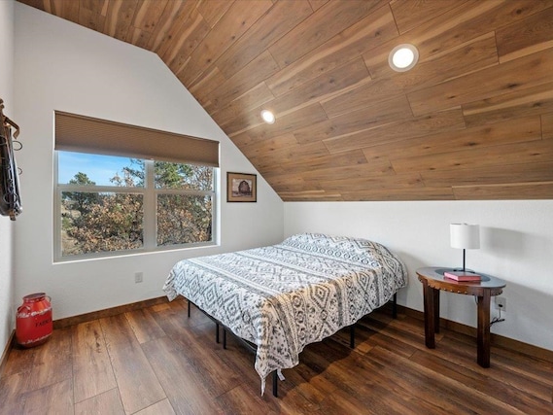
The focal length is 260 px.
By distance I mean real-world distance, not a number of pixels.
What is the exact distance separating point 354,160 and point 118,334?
2.92m

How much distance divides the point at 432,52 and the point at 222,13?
1654 mm

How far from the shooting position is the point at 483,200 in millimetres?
2476

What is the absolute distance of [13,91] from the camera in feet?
7.33

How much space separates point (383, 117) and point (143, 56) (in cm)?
281

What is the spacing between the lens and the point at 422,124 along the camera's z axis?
6.93 ft

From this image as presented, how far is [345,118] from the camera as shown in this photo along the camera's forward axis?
2401 millimetres

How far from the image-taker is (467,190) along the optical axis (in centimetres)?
247

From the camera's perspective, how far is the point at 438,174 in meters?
2.44

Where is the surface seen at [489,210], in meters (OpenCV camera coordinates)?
(1.93, 0.03, 2.45)

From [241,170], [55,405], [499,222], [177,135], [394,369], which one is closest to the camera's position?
[55,405]

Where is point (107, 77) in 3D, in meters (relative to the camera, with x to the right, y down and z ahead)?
(-1.87, -1.43, 2.76)

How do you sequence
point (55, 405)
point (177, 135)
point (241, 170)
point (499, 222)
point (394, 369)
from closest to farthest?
point (55, 405)
point (394, 369)
point (499, 222)
point (177, 135)
point (241, 170)

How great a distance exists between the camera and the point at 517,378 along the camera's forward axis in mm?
1910

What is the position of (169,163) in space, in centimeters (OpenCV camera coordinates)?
(-140, -57, 329)

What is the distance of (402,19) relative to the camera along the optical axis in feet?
5.44

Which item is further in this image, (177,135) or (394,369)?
(177,135)

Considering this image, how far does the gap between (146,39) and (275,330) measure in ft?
10.8

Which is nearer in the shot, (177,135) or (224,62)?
(224,62)

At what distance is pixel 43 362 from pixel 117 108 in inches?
97.4

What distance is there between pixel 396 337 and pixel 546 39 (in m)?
2.37

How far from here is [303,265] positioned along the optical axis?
2.61 metres

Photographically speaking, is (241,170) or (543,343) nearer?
(543,343)
